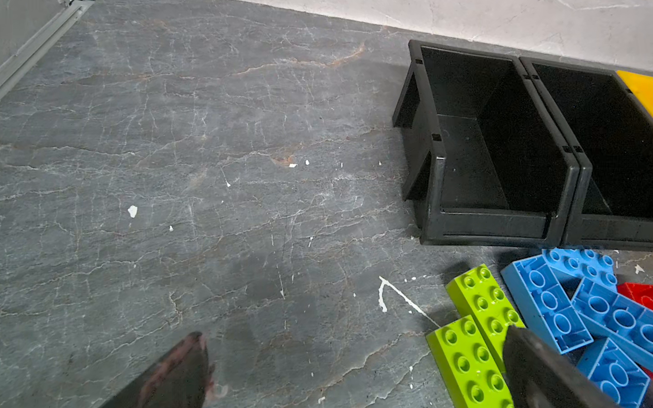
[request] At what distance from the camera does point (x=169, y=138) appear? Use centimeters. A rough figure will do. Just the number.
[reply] 30
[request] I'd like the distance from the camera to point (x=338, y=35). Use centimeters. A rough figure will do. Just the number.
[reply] 42
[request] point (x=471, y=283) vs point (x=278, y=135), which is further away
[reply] point (x=278, y=135)
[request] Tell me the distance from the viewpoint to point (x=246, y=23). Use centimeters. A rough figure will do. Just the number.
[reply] 41
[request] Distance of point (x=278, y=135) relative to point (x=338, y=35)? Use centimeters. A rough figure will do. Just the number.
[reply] 20
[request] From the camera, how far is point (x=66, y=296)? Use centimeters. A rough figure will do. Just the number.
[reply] 23
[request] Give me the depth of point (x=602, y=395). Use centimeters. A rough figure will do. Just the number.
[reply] 6
